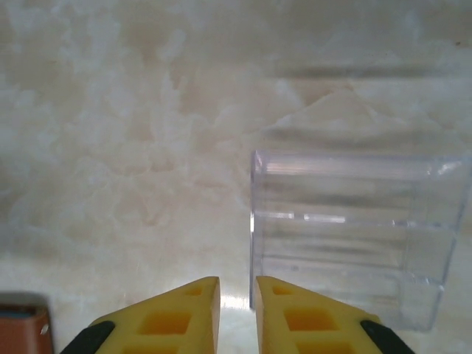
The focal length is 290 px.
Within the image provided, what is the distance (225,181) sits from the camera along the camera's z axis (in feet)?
0.71

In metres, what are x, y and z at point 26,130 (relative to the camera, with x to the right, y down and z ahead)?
(-0.176, -0.041, 0.240)

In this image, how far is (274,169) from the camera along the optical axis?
0.21 m

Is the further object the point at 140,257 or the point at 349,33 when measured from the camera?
the point at 140,257

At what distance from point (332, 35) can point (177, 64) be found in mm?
108

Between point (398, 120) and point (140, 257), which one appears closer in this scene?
point (398, 120)

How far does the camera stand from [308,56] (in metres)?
0.19

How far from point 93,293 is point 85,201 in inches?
3.29

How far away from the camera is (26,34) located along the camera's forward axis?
0.23 m

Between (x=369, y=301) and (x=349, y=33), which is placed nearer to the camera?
(x=349, y=33)

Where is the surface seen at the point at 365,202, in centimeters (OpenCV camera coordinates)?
(9.0, 1.5, 20.0)

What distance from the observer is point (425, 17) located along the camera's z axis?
0.581 feet

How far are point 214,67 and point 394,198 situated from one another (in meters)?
0.15

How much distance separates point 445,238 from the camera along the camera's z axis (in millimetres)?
194

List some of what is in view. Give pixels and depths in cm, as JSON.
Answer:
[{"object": "holder", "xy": [23, 332], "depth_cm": 24.6}, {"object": "tray", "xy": [354, 236], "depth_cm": 20.5}]

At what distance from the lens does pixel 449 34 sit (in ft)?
0.58

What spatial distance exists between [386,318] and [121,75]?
26.7 cm

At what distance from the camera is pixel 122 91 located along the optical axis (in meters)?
0.22
